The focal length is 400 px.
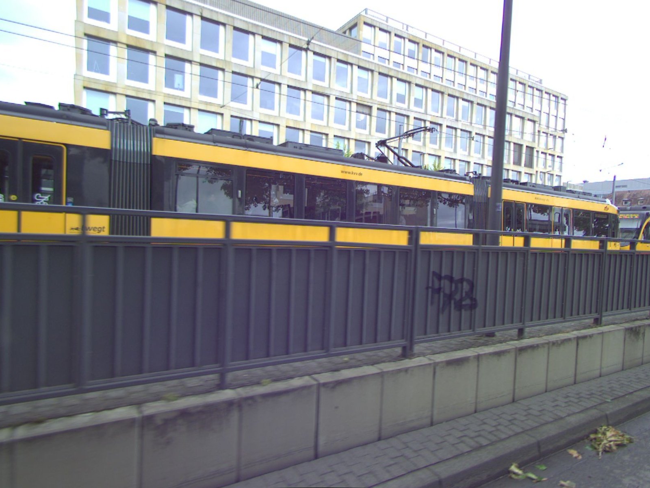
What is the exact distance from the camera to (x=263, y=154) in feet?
35.1

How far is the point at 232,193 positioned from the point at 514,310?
7954 mm

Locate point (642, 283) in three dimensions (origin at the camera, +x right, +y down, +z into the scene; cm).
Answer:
(413, 49, 520)

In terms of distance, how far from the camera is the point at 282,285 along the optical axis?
7.96 ft

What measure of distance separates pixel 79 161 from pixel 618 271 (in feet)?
31.8

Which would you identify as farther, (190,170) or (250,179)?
(250,179)

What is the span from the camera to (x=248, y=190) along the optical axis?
39.8ft

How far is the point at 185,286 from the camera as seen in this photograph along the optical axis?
2.14 meters

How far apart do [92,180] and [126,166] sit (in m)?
0.81

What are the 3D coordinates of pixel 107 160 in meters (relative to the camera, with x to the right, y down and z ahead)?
(-4.84, -1.79, 8.93)

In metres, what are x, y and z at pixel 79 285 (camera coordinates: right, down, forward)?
(-1.16, 0.19, 1.89)

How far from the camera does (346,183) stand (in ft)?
39.9

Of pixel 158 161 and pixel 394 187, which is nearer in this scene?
pixel 158 161

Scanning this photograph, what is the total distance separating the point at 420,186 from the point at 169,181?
8.13 metres

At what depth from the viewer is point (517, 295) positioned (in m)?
3.72

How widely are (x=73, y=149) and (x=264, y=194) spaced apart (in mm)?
5249

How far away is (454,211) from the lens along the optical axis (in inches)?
702

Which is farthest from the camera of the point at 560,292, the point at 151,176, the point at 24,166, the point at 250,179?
the point at 250,179

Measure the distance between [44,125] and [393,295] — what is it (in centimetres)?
861

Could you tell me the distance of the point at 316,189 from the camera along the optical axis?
1367 cm

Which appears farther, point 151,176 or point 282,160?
point 282,160

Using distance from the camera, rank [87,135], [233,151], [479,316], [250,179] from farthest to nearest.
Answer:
[250,179]
[233,151]
[87,135]
[479,316]

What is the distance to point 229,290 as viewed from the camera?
2.27 meters
